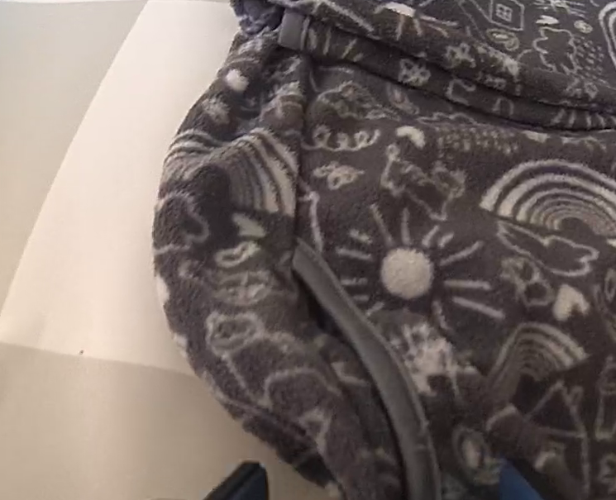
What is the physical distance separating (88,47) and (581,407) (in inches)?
10.20

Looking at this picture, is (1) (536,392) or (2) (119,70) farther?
(2) (119,70)

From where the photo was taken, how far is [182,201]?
0.641ft

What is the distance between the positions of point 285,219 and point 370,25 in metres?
0.100

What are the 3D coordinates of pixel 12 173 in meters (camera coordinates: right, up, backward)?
(-0.118, 0.033, -0.226)

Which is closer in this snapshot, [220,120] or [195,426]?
[195,426]

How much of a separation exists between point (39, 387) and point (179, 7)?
0.196 meters

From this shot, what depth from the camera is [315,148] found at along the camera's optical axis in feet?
0.742

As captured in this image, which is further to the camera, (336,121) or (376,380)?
(336,121)

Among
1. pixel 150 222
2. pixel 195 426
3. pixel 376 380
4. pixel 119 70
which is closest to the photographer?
pixel 376 380

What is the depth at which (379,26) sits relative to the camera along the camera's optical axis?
0.809 ft

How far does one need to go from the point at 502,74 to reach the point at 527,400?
148 mm

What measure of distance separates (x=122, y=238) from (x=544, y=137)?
0.560 ft

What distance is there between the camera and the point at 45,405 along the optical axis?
0.586 ft

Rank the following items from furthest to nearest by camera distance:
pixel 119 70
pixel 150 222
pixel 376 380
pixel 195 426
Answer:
pixel 119 70
pixel 150 222
pixel 195 426
pixel 376 380

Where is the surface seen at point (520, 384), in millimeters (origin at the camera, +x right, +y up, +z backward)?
(64, -40, -175)

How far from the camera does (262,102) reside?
0.238 meters

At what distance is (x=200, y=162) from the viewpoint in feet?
0.665

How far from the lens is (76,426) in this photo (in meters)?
0.176

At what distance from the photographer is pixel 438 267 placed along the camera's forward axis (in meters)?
0.186

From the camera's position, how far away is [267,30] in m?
0.260

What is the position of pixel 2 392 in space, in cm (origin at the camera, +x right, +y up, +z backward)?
(-10.0, -4.3, -17.9)

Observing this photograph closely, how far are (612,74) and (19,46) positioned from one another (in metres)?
0.300
